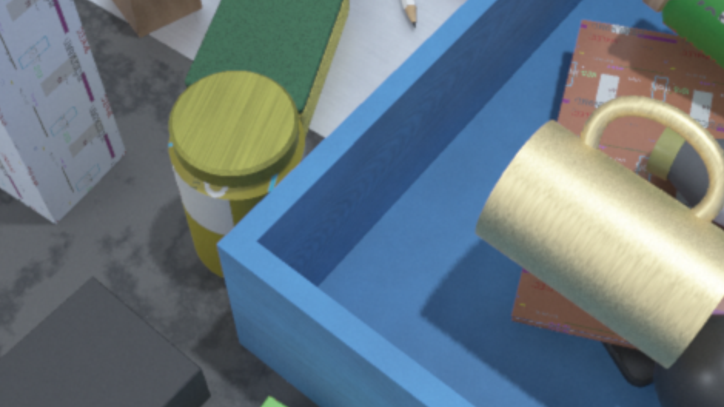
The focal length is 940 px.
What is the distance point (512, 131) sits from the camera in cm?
60.6

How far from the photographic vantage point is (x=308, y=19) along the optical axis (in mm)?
603

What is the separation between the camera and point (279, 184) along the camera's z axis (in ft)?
1.464

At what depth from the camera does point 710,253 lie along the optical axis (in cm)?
40.9

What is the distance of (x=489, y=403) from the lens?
516 millimetres

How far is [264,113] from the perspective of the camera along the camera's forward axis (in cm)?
46.4

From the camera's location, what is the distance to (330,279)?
0.551 metres

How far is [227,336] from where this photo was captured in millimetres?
536

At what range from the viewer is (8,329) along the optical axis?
1.758 feet

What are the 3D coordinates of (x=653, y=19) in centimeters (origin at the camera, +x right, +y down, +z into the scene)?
(20.9, -13.2, 65.7)
